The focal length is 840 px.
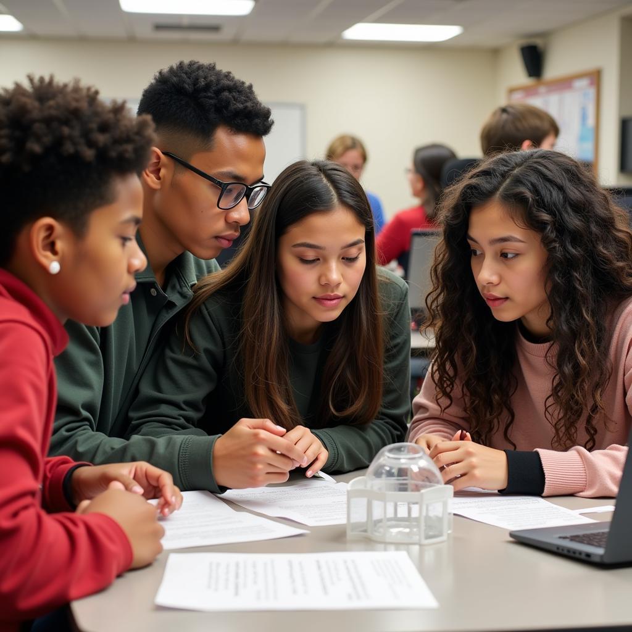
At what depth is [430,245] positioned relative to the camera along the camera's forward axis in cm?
336

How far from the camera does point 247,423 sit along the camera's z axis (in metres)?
1.38

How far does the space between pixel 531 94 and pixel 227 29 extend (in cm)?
298

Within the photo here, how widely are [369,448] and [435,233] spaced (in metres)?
1.32

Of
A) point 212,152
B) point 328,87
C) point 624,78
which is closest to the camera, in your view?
point 212,152

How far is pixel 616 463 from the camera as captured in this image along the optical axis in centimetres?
142

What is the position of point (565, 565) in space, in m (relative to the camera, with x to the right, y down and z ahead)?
(0.31, 0.31, 1.04)

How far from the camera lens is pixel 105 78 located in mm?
8172

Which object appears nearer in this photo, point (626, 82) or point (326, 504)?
point (326, 504)

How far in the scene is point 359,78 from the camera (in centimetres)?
863

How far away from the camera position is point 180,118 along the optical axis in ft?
5.64

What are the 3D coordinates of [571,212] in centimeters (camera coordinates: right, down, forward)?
(50, -20, 162)

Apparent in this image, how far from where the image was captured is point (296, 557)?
1050 mm

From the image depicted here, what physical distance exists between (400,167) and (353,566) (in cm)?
796

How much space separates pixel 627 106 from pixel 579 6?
921 millimetres

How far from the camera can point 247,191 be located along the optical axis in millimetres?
1696

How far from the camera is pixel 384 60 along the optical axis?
341 inches

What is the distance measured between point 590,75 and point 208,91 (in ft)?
20.5

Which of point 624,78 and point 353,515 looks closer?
point 353,515

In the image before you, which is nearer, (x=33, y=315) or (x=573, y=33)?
(x=33, y=315)

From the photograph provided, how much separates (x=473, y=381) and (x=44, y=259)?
1001mm

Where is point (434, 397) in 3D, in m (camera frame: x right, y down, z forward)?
(0.25, 0.17, 1.78)

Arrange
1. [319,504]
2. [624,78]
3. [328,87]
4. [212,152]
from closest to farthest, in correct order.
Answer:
[319,504]
[212,152]
[624,78]
[328,87]
